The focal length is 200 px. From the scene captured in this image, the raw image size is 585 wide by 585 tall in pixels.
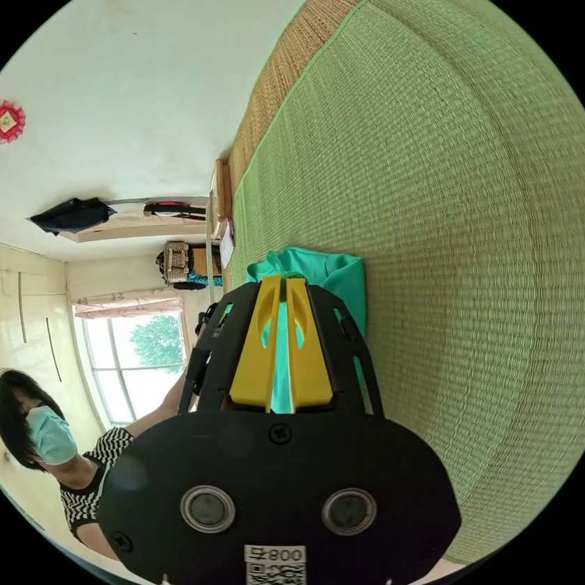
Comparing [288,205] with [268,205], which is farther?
[268,205]

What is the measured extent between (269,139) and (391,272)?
0.477 meters

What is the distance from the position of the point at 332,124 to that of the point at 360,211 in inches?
6.13

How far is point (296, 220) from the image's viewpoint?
0.361 m

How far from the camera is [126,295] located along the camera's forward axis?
2667 mm

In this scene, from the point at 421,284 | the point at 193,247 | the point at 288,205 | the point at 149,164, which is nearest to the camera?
the point at 421,284

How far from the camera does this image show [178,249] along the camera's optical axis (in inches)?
94.62

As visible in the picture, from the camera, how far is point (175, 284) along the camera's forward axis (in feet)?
9.516

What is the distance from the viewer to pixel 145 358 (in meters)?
3.054

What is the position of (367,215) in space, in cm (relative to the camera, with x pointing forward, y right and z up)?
(21.0, 8.9, 8.8)

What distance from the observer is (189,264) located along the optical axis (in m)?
2.576

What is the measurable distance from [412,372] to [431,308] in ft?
0.227

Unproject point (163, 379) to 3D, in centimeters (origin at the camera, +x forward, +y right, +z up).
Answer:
(324.7, -256.7, -179.4)

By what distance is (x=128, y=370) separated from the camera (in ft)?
9.573

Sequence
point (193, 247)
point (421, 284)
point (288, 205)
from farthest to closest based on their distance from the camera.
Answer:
point (193, 247) → point (288, 205) → point (421, 284)

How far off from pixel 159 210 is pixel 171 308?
2303 mm

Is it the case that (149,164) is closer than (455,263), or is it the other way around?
(455,263)

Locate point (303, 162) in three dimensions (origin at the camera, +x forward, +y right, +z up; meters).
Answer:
(0.313, 0.023, 0.237)

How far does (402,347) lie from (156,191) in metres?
1.614

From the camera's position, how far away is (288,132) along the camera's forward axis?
338 mm

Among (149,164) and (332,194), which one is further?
(149,164)

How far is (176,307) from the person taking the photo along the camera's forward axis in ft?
10.160

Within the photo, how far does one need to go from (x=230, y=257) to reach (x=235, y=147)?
0.560 m
